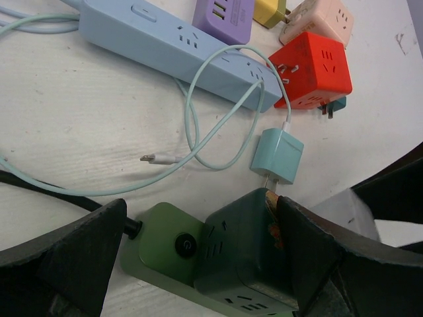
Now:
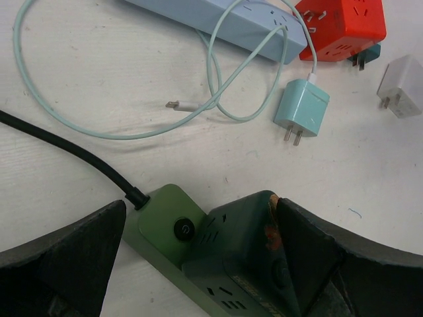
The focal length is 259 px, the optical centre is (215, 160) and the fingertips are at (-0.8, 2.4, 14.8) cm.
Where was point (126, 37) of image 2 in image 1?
[99, 82]
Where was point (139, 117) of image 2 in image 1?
[109, 167]
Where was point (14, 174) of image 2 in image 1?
out of view
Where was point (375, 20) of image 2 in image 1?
[342, 77]
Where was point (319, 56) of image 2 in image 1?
[293, 105]
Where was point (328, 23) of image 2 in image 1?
[301, 76]
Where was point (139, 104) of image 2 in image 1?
[109, 153]
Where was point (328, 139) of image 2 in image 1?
[302, 184]
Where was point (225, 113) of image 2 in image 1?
[202, 163]
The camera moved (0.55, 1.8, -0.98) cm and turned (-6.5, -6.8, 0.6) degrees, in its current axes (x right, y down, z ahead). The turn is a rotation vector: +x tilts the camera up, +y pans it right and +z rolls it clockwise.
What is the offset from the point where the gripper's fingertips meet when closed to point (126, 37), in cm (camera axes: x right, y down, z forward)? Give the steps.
Same point in image 1: (99, 82)
Lens distortion: small
Without the rotation = (99, 82) rotated by (6.5, 6.8, -0.6) degrees = (129, 54)
Disparity in y = 54 - 37 = 17 px
Pixels from centre = 54 - 160 = -106 px
Depth = (focal length * move down - pixels from centre * move ahead) / disparity = (259 * 1.8 - (-106) * (-0.98)) / 17 = (466.2 - 103.88) / 17 = 362.32 / 17 = 21.3 cm
Right of the camera ≈ -7.4 cm
Down from the camera ≈ -10.3 cm
From the fingertips = (right, down, depth) - fingertips = (-7.4, -10.3, 21.3) - (-0.8, 2.4, 14.8) = (-6.6, -12.7, 6.5) cm
Between the fingers? no
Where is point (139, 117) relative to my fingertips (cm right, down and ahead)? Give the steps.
Same point in image 1: (109, 167)
Lens distortion: small
Without the rotation = (109, 167) rotated by (6.5, 6.8, -0.6) degrees = (143, 139)
Disparity in y = 139 - 117 = 22 px
Pixels from centre = 139 - 160 = -21 px
Depth = (focal length * move down - pixels from centre * move ahead) / disparity = (259 * 1.8 - (-21) * (-0.98)) / 22 = (466.2 - 20.58) / 22 = 445.62 / 22 = 20.3 cm
Right of the camera = (x - centre x) * depth / focal length = (139 - 215) * 20.3 / 259 = -6.0 cm
Down from the camera = (y - centre y) * depth / focal length = (117 - 160) * 20.3 / 259 = -3.4 cm
From the fingertips = (right, down, depth) - fingertips = (-6.0, -3.4, 20.3) - (-0.8, 2.4, 14.8) = (-5.2, -5.8, 5.5) cm
Between the fingers? no
